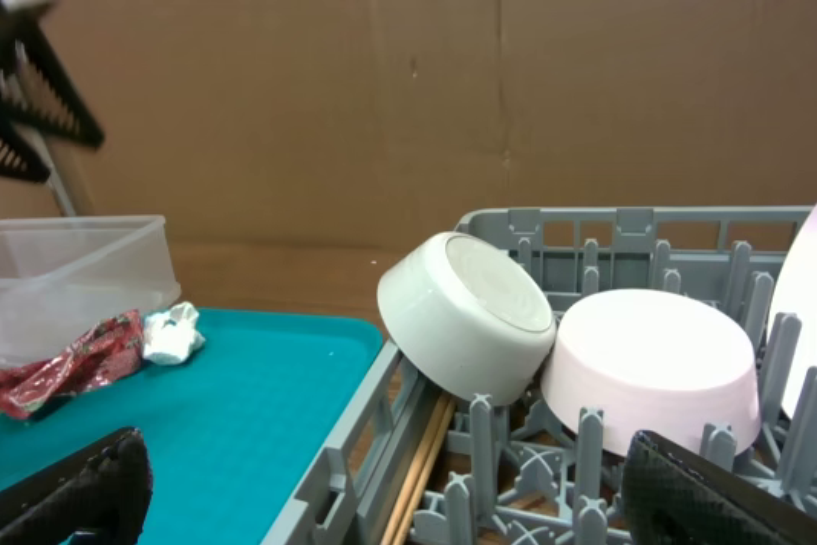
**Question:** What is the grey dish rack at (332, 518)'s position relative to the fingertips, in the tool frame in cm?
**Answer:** Left by 2.2 centimetres; down by 11.0 centimetres; forward by 7.5 centimetres.

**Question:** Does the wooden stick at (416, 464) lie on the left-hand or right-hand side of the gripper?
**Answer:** Right.

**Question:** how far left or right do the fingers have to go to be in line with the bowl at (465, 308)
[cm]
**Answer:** Right by 4.3 centimetres.

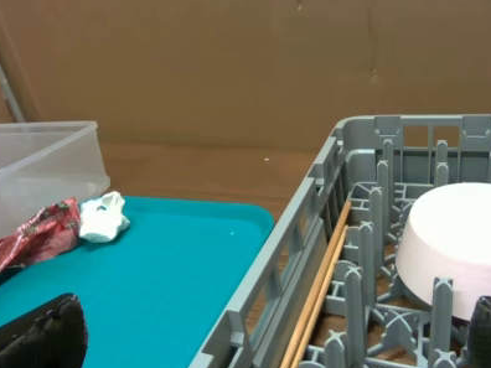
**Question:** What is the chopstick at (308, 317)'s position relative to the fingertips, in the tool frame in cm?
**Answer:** Right by 2.3 centimetres; down by 15.2 centimetres; forward by 15.4 centimetres.

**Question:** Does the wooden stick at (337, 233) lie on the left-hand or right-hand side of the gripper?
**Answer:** Right.

